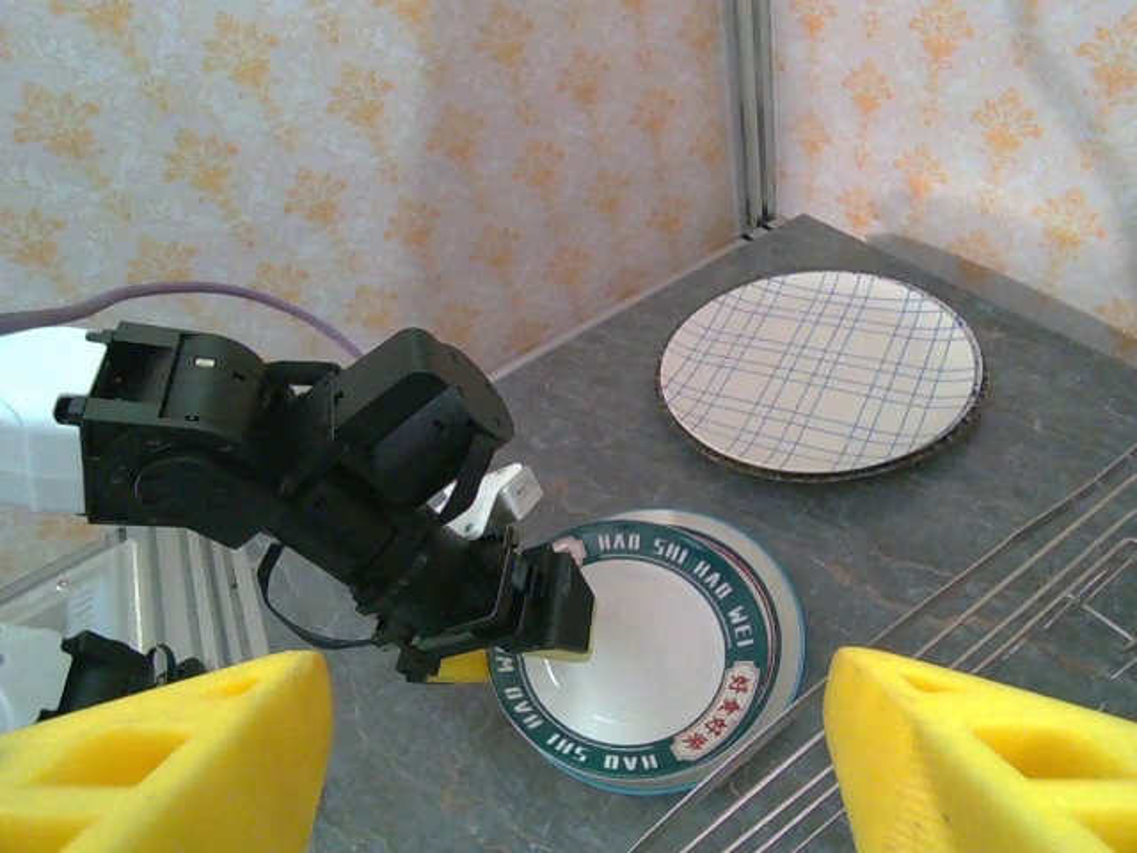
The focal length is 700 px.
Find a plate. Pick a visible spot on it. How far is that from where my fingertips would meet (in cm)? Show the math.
Where the fingertips would meet: pixel (578, 682), depth: about 9.3 cm
Plate: pixel (830, 374), depth: about 58.7 cm
Ahead = object depth - fingertip depth = 58.7 - 9.3 = 49.4 cm
Right of the fingertips: about 21.5 cm
Down from the fingertips: about -7.5 cm
Distance = sqrt(ahead^2 + right^2 + down^2) = sqrt(49.4^2 + 21.5^2 + (-7.5)^2) = 54.4 cm
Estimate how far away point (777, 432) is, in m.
0.556
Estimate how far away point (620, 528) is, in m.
0.523
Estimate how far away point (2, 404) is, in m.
0.261
